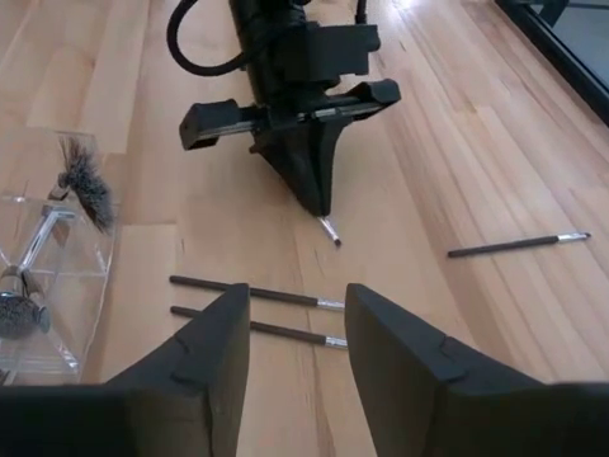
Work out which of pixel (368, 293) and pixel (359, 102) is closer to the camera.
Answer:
pixel (368, 293)
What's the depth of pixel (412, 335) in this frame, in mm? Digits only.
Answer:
78
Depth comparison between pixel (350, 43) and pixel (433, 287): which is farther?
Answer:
pixel (433, 287)
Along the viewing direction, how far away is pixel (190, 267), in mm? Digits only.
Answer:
293
